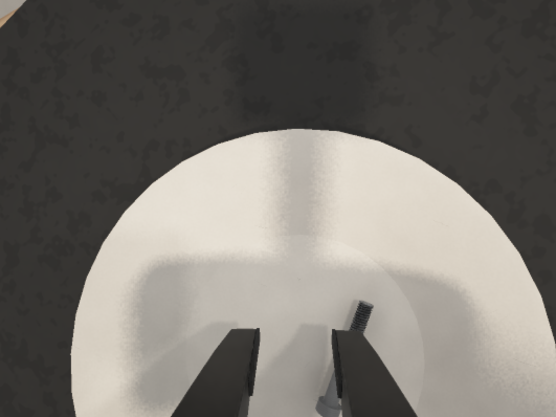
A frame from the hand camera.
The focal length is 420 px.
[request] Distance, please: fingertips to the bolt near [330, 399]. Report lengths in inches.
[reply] Around 1.2in, I'd say.
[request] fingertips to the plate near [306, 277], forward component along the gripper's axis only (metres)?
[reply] Around 0.027m forward.
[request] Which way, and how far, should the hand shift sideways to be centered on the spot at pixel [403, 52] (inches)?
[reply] Just about 1.4in to the right.
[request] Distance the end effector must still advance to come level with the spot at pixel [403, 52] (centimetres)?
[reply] 5.7cm or so.
